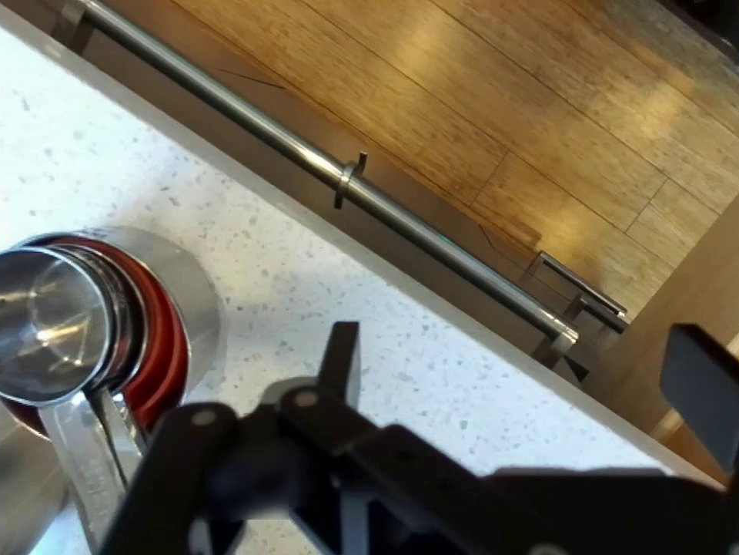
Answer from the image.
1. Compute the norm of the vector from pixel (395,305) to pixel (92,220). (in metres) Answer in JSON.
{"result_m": 0.139}
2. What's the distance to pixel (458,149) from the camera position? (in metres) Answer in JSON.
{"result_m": 1.116}
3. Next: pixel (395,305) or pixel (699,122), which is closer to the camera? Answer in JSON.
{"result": "pixel (395,305)"}
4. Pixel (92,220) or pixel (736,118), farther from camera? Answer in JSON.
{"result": "pixel (736,118)"}
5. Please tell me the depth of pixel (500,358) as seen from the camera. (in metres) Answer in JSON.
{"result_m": 0.258}
